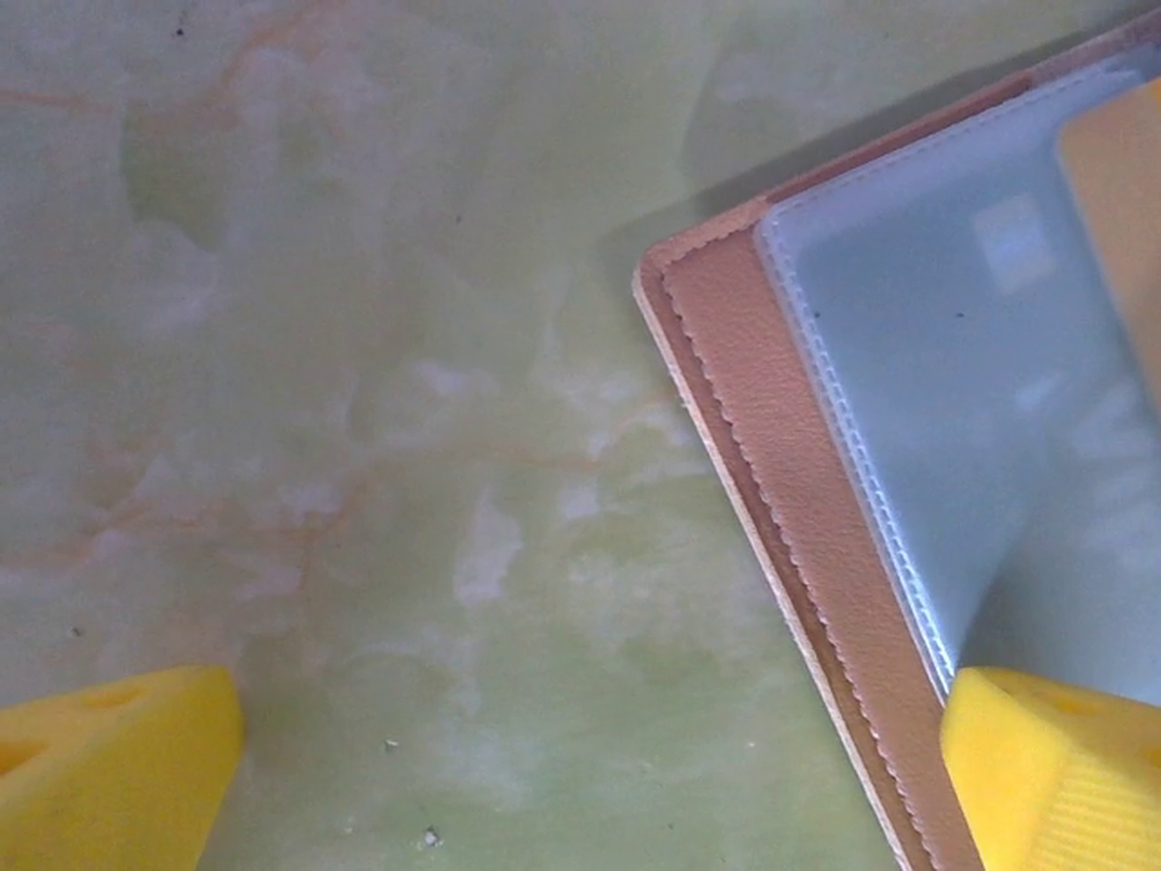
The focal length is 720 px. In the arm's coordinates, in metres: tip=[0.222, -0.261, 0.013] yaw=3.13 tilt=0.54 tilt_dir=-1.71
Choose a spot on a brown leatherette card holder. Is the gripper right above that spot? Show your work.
Brown leatherette card holder: at (702, 291)
Spot straight below the gripper: (587, 654)
Gap right in the picture ≈ 0.014 m
Gap up in the picture ≈ 0.049 m
Picture right, in the arm's axes = (cos(yaw), sin(yaw)) = (cos(3.13), sin(3.13)) = (-1.000, 0.012)
Picture up, in the arm's axes = (-sin(yaw), cos(yaw)) = (-0.012, -1.000)
Move = gap right × picture right + gap up × picture up = 0.014 × (-1.000, 0.012) + 0.049 × (-0.012, -1.000) = (-0.015, -0.049) m
Target = tip + move = (0.222, -0.261) + (-0.015, -0.049) = (0.207, -0.310) m
Distance to move = √((-0.015)² + (-0.049)²) = 0.051 m
Lined up (within 0.02 m)? 0.051 ≥ 0.02, so no
